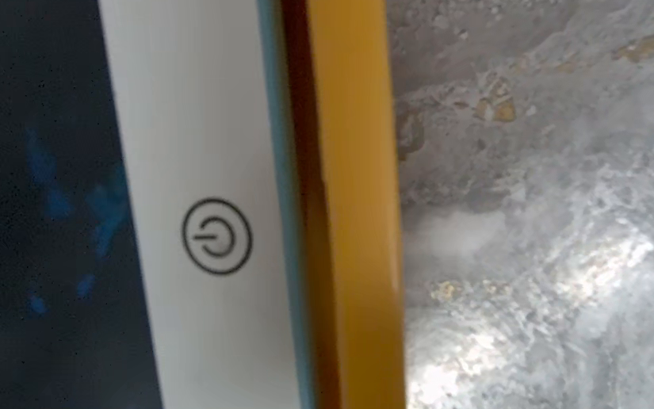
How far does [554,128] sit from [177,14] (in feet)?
0.283

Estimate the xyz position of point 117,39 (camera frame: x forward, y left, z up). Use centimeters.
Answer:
(10.7, 4.0, 3.0)

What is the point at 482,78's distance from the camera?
0.120 m

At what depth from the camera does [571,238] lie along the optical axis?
0.126m

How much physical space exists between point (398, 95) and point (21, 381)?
10.6cm

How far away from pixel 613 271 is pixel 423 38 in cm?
7.1

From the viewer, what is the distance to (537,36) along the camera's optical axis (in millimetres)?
115

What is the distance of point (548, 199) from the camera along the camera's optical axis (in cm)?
12.4

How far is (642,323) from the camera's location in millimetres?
128

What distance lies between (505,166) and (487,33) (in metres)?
0.030

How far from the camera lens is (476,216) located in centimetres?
12.9

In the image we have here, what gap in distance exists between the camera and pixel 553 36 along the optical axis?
0.115 meters

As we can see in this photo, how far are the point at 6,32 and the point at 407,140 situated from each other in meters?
0.084

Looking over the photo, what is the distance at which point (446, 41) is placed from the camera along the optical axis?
0.119 metres

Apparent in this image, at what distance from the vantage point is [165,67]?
111mm

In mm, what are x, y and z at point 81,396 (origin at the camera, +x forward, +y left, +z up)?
(132, 55, -40)

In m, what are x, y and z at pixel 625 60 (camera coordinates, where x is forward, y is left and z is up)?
(0.113, -0.069, 0.031)

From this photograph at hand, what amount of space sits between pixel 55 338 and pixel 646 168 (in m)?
0.140
